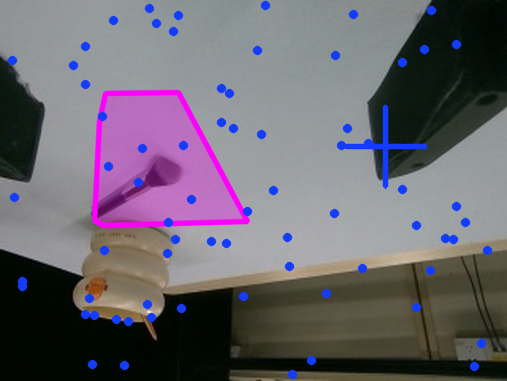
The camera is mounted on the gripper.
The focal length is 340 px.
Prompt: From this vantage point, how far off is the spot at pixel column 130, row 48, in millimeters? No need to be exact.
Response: ~199 millimeters.

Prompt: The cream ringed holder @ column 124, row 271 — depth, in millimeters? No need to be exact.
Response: ~373 millimeters.

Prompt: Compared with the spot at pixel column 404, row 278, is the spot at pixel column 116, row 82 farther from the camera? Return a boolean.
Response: False

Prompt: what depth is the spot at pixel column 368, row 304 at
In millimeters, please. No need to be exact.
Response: ~1490 millimeters.

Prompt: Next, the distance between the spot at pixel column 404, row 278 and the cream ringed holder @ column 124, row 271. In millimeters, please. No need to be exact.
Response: ~1356 millimeters.

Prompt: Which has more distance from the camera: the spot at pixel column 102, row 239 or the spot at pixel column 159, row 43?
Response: The spot at pixel column 102, row 239.

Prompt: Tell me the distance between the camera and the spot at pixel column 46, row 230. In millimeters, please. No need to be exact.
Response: ~448 millimeters.

